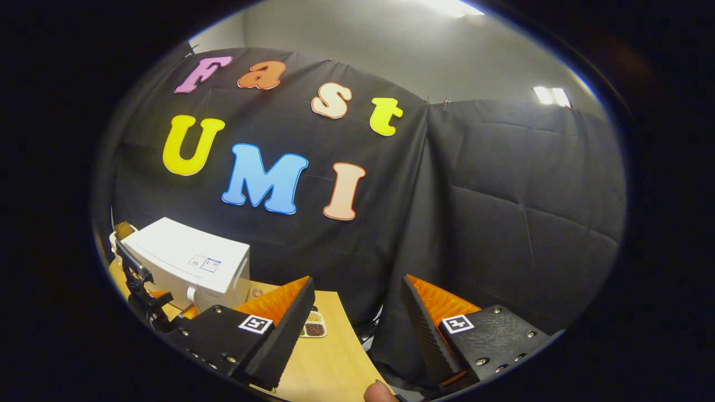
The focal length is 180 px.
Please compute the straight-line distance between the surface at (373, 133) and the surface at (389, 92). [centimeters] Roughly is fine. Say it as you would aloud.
thirty-four centimetres
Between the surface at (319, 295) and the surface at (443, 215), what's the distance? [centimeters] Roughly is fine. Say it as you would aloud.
sixty-six centimetres
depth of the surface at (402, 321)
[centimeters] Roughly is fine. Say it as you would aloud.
sixty-two centimetres
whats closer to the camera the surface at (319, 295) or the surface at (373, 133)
the surface at (319, 295)
